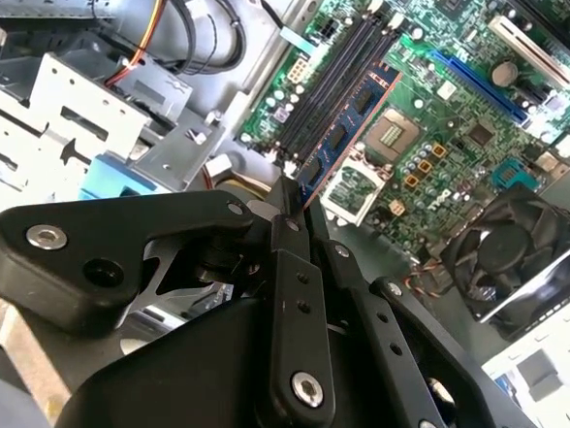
(1) Does the camera see the surface at <9, 147> from a shorter distance than the surface at <340, 104>? Answer yes or no.
Solution: yes
(2) Does the camera see the surface at <34, 356> from a shorter distance than the surface at <535, 358>? Answer yes or no.
Solution: yes
(3) Does the camera see the surface at <207, 402> from a shorter distance than the surface at <193, 108>? Answer yes or no.
Solution: yes
(4) How far from the camera would you say the surface at <26, 348> is? In mm, please.
Solution: approximately 66 millimetres
(5) Not the pixel distance, the real one: how far is the surface at <9, 147> from the surface at <207, 402>? In mm, please.
Solution: approximately 237 millimetres
